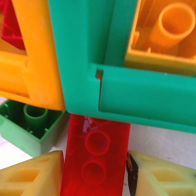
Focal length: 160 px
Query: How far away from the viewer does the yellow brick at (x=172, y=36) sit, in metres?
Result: 0.060 metres
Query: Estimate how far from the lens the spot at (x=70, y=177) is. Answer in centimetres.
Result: 8.4 centimetres
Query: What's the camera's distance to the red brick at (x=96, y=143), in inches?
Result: 3.3 inches
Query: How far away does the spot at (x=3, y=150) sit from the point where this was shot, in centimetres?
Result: 11.2 centimetres
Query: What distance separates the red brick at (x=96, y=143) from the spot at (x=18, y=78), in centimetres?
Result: 4.9 centimetres
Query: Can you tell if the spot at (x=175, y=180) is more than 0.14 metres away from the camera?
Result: no
